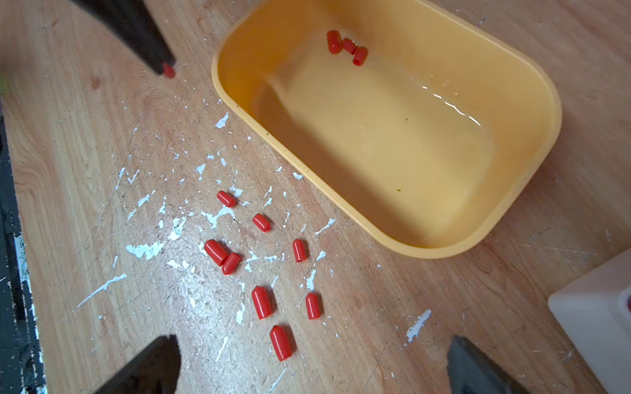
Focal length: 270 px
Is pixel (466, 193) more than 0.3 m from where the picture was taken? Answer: No.
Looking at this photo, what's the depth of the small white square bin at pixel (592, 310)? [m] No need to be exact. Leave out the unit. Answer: 0.16
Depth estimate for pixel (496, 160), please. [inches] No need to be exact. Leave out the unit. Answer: 9
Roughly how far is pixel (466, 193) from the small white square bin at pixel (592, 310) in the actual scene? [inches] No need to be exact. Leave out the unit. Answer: 4
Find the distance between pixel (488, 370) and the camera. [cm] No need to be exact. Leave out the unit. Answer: 7
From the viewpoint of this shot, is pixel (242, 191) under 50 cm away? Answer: Yes.
